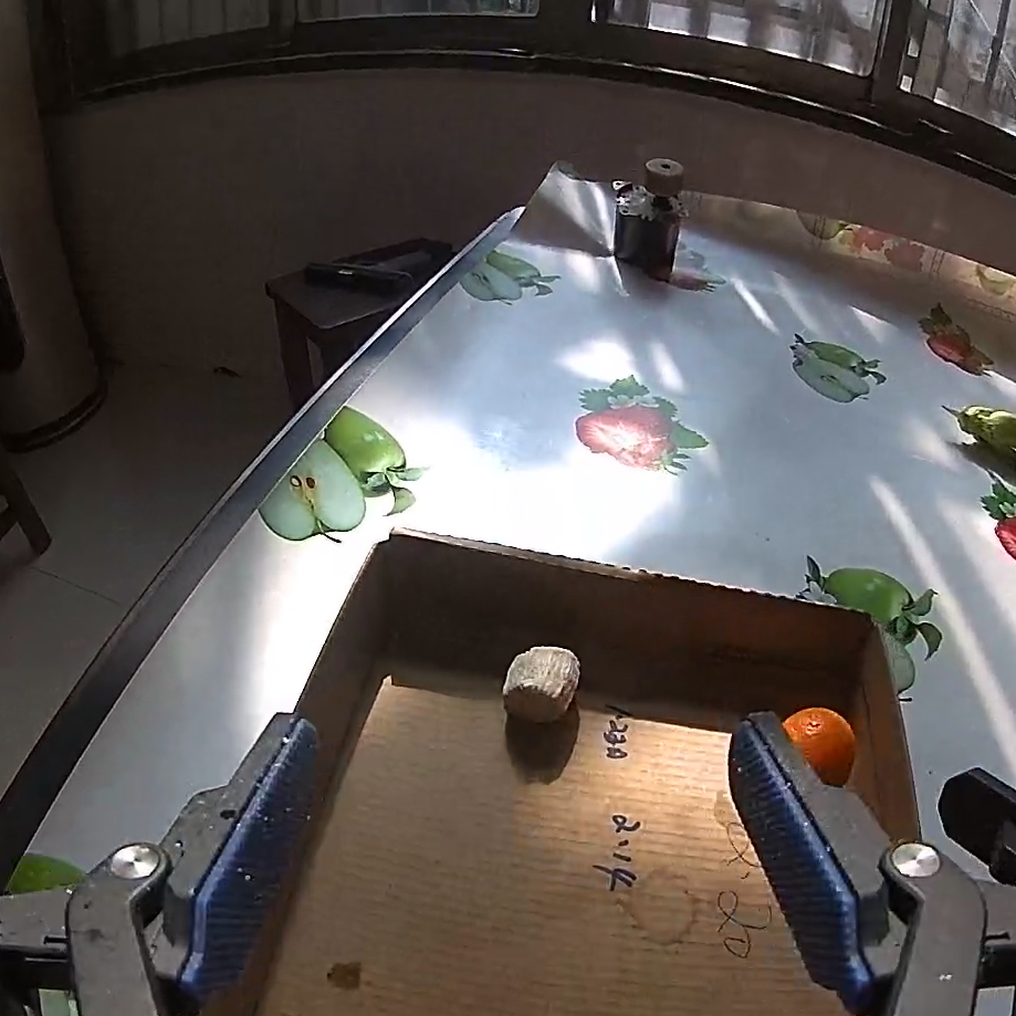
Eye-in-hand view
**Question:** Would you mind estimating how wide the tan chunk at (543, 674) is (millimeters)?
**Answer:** approx. 25 mm

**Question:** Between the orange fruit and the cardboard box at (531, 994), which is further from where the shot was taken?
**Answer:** the orange fruit

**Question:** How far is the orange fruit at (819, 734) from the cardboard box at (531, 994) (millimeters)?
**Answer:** approx. 129 mm

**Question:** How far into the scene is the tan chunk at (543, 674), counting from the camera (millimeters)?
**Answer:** approx. 235 mm

